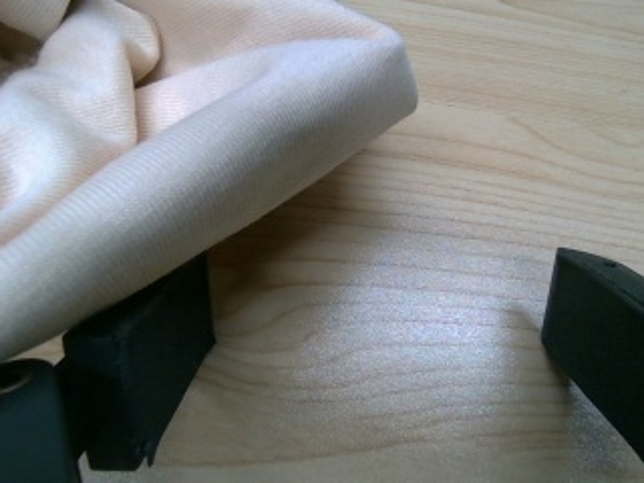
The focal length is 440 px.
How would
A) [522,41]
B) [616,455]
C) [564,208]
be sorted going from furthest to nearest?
[522,41] > [564,208] > [616,455]

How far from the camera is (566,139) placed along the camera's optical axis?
0.132m

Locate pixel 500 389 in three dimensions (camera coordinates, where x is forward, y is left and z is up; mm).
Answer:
(100, -42, -34)

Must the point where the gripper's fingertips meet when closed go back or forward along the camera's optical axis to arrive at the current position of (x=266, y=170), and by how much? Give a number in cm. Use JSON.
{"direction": "back", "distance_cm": 4.2}

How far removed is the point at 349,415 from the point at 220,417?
0.029 metres

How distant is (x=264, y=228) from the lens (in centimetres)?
12.1

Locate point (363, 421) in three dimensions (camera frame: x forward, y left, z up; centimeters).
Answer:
(9.8, -0.9, -4.0)

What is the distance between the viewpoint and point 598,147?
0.131 metres

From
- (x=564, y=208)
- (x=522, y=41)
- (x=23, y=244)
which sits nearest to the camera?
(x=23, y=244)

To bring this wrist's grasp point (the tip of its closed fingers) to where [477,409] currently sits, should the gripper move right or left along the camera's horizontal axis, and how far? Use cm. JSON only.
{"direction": "right", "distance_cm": 2.2}

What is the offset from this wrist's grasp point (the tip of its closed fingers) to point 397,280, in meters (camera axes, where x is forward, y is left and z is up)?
(0.001, -0.006, -0.004)

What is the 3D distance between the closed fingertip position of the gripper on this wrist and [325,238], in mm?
16

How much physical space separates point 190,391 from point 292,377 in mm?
24

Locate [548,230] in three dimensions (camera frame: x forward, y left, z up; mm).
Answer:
(118, -63, 3)

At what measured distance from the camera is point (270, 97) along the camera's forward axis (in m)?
0.067

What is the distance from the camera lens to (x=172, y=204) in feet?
0.210

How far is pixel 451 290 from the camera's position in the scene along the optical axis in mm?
111

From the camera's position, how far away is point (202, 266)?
0.283 ft

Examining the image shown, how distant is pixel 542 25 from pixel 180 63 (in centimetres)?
13.3

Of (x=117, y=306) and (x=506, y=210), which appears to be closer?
(x=117, y=306)

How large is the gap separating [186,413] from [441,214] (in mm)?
82

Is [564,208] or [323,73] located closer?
[323,73]

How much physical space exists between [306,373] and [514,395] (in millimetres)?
48

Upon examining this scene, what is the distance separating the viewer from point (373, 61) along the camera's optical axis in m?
0.077

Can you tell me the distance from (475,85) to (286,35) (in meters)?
0.081

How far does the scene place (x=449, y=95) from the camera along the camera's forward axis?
142mm

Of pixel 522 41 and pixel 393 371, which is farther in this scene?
pixel 522 41
